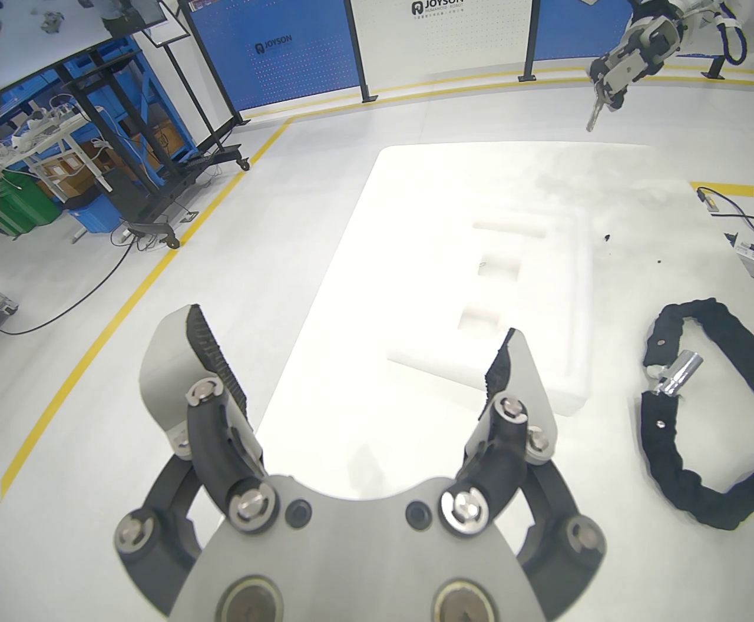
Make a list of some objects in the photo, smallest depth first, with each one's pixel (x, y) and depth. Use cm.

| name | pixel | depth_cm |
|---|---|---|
| white foam block | [475, 265] | 36.9 |
| black monitor stand | [142, 206] | 183.9 |
| cardboard box | [108, 159] | 206.0 |
| cardboard box | [76, 184] | 208.3 |
| blue plastic bin | [101, 215] | 215.4 |
| cardboard box | [166, 134] | 244.7 |

